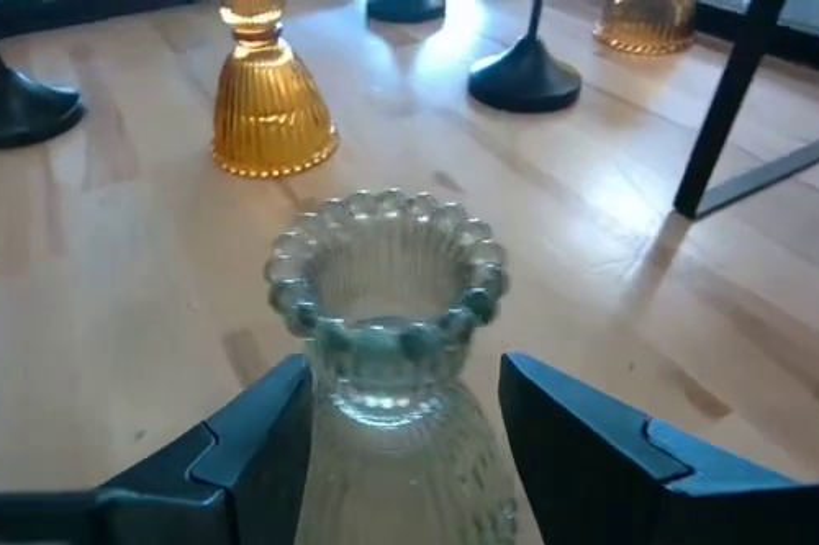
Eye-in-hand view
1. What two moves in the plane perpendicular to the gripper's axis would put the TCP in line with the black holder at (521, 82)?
right: 0.079 meters, up: 0.060 meters
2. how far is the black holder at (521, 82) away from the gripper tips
approx. 0.252 meters
